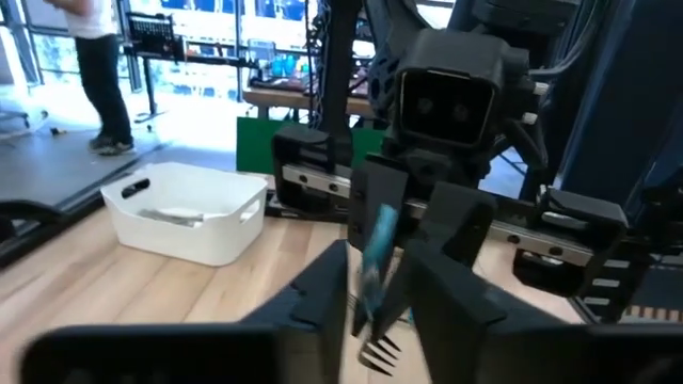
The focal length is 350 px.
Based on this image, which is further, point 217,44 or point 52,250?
point 217,44

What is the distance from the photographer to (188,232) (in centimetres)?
44.4

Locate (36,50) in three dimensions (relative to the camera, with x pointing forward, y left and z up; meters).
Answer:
(3.691, 3.319, 1.561)

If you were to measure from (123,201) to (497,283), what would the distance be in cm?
54.5

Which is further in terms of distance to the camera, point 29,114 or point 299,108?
point 29,114

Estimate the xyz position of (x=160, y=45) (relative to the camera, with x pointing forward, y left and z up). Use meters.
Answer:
(3.503, 1.884, 1.536)

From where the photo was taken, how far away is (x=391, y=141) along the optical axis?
19.3cm

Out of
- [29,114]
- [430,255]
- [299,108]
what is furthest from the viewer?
[29,114]

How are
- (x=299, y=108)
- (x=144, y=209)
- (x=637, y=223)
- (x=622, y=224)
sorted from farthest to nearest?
1. (x=299, y=108)
2. (x=637, y=223)
3. (x=144, y=209)
4. (x=622, y=224)

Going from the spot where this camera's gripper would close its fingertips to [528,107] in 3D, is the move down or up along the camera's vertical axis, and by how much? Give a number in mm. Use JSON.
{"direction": "up", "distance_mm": 64}

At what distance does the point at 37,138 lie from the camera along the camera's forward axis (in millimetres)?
3178

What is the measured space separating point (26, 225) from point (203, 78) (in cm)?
358.2

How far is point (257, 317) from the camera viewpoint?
6.1 centimetres

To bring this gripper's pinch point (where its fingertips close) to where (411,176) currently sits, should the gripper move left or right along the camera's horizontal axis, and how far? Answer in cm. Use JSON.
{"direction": "right", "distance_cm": 2.5}

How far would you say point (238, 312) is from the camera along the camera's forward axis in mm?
394

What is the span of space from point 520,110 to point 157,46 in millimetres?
4165

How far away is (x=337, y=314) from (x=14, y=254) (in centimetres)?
55.5

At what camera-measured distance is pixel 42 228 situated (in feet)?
1.57

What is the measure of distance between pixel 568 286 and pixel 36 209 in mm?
629

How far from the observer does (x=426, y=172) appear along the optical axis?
0.19 m

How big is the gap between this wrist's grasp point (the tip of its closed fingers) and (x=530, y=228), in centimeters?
11.1

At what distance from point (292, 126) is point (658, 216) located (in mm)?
712

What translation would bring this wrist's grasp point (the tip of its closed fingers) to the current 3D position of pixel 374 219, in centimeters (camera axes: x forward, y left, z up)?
(6.6, -0.5, 0.7)

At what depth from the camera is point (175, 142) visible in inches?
130.36

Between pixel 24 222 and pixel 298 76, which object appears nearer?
pixel 24 222

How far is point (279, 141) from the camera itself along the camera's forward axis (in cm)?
20.6

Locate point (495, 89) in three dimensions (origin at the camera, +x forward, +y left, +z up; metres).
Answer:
(0.156, -0.068, 0.048)
